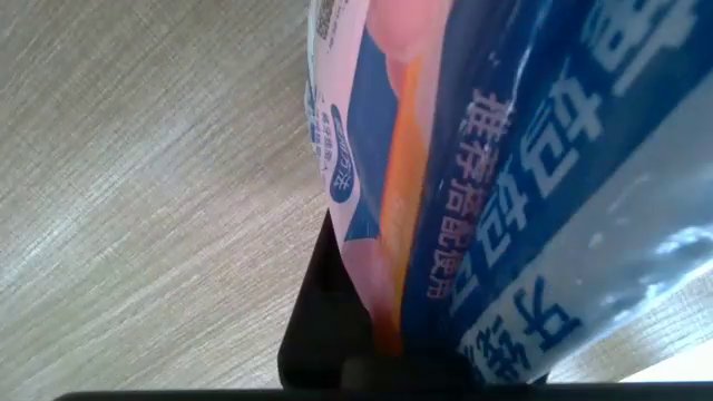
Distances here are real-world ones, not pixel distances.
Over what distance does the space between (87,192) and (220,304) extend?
3.19 inches

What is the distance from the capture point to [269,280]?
0.571 ft

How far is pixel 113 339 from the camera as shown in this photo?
0.191 metres

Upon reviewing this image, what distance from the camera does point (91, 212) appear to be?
0.171 metres

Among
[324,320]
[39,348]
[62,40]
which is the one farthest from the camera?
[39,348]

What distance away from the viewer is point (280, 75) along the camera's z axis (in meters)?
0.146

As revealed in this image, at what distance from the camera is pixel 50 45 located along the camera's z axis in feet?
0.491

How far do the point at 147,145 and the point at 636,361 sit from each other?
25.2 centimetres

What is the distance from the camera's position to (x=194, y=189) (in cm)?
16.3

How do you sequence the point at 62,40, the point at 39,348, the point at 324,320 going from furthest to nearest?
the point at 39,348 > the point at 62,40 > the point at 324,320

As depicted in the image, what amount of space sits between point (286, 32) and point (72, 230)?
140 millimetres

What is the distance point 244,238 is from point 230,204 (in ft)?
0.057

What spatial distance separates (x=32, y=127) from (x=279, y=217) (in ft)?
0.382

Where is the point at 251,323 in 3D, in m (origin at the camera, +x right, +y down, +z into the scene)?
(-0.052, 0.063, 0.182)

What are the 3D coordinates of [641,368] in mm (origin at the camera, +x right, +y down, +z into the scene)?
(143, 85, 180)

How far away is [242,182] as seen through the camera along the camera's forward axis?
0.527 feet

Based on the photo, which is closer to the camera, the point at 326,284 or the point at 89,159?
the point at 326,284

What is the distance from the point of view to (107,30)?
0.480ft

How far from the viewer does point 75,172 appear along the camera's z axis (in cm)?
16.5

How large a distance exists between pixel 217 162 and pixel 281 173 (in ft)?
0.093

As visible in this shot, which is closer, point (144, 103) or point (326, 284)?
point (326, 284)

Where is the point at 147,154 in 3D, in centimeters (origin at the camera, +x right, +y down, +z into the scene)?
(-9.2, -2.0, 16.0)
